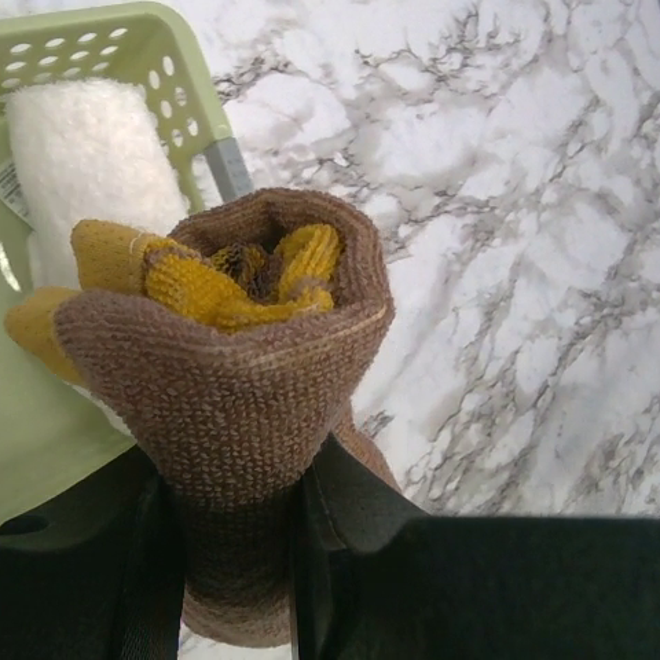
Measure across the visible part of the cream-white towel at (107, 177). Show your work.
Real size: about 6.5 cm
Edge pixels: (23, 192), (171, 166)
Size in the image = sqrt((171 - 23)^2 + (192 - 166)^2) = 150 px
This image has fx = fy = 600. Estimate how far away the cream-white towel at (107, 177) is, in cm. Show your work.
Distance from the camera = focal length * real size / size in the image = 600 * 6.5 / 150 = 26.0 cm
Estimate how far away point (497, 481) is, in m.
0.487
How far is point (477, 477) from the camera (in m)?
0.476
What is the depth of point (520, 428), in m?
0.505
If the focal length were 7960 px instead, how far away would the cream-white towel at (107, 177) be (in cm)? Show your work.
Distance from the camera = focal length * real size / size in the image = 7960 * 6.5 / 150 = 344.9 cm
